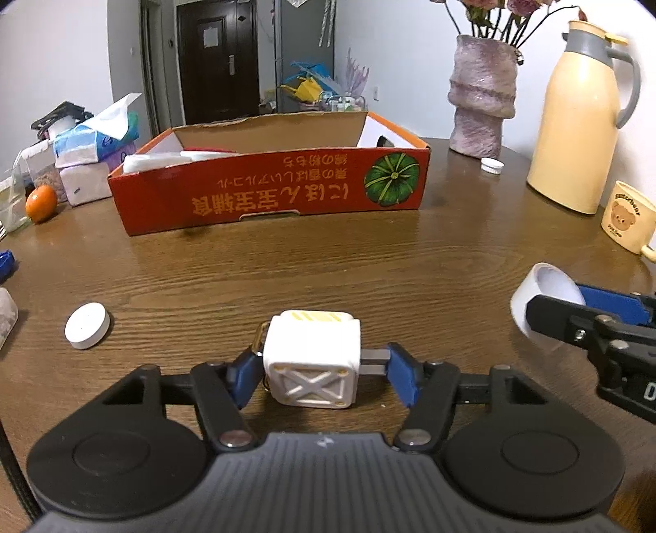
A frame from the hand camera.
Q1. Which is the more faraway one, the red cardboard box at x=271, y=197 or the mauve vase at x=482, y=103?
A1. The mauve vase

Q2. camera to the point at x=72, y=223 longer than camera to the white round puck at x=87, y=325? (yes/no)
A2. Yes

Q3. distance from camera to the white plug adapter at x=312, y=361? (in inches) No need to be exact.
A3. About 5 inches

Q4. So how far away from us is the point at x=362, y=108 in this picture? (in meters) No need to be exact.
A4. About 1.80 meters

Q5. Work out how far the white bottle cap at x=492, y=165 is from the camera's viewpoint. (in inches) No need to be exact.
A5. About 17 inches

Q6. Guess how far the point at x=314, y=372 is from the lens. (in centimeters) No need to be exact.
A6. About 13 centimeters

